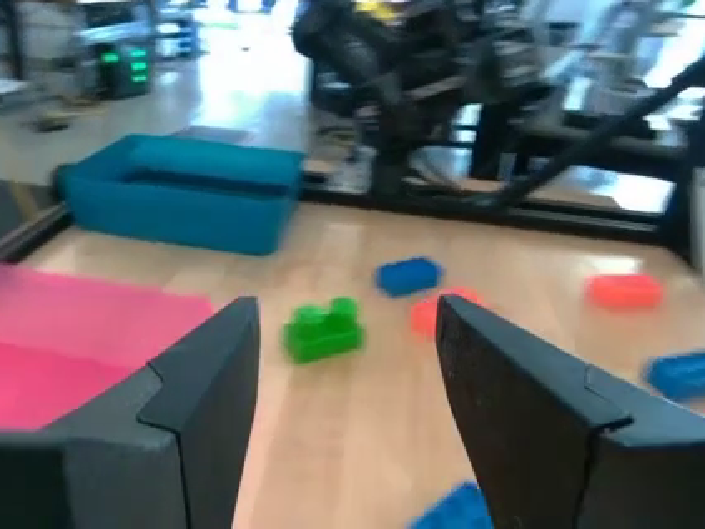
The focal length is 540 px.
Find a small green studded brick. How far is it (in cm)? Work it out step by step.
Pixel: (321, 331)
Endpoints: (285, 339), (358, 322)
Size in pixels = sqrt((358 - 285)**2 + (339 - 322)**2) = 75 px
True size ~ 6.2 cm
Distance = focal length * true size / size in pixels = 540 * 6.2 / 75 = 44.6 cm
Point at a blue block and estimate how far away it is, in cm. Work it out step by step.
Pixel: (408, 276)
Endpoints: (376, 284), (441, 269)
Size in pixels = sqrt((441 - 376)**2 + (284 - 269)**2) = 67 px
True size ~ 7.1 cm
Distance = focal length * true size / size in pixels = 540 * 7.1 / 67 = 57.2 cm
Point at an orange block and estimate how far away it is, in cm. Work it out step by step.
Pixel: (632, 290)
Endpoints: (587, 291), (662, 291)
Size in pixels = 662 - 587 = 75 px
True size ~ 7.2 cm
Distance = focal length * true size / size in pixels = 540 * 7.2 / 75 = 51.8 cm
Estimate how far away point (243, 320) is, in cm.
9.4
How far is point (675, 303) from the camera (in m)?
0.560
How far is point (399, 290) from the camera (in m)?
0.535
